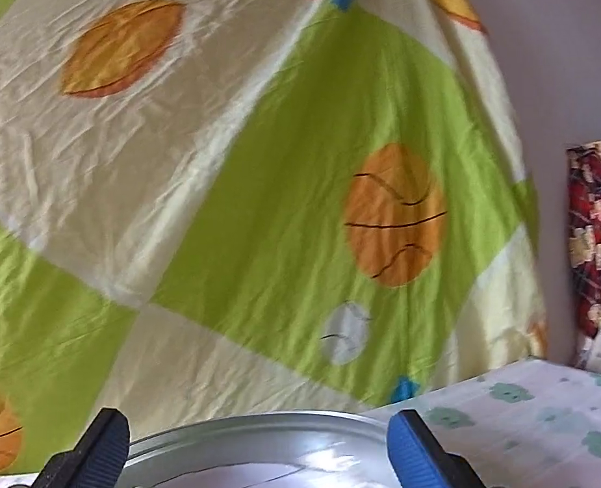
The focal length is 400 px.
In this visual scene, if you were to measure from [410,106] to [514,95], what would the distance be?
22.0 cm

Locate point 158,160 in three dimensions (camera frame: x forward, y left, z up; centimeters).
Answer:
(38.9, 14.3, 8.9)

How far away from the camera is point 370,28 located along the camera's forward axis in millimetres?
474

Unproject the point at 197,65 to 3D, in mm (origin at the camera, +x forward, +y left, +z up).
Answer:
(403, 108, 201)

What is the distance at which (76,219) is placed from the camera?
0.36 meters

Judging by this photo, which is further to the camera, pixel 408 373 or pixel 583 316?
pixel 583 316

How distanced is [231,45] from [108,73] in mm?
141

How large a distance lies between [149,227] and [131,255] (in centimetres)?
3.4

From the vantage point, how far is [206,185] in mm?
394

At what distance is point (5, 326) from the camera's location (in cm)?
32.5

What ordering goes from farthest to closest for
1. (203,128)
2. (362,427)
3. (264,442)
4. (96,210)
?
(203,128), (96,210), (264,442), (362,427)

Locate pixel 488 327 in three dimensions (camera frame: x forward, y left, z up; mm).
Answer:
(488, -255, -103)

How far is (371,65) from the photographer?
1.546 ft

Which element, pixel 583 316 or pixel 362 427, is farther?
pixel 583 316

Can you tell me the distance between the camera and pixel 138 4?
388 millimetres

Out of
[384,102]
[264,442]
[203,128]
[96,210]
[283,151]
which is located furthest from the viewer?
[384,102]

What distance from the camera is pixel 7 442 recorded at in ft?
1.08

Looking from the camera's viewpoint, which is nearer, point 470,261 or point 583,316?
point 470,261

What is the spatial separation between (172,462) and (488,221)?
454 mm

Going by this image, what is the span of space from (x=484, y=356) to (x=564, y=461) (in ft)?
0.82

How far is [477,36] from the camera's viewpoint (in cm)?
49.0

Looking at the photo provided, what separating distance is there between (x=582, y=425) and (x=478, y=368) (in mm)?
206

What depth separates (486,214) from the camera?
0.47 metres
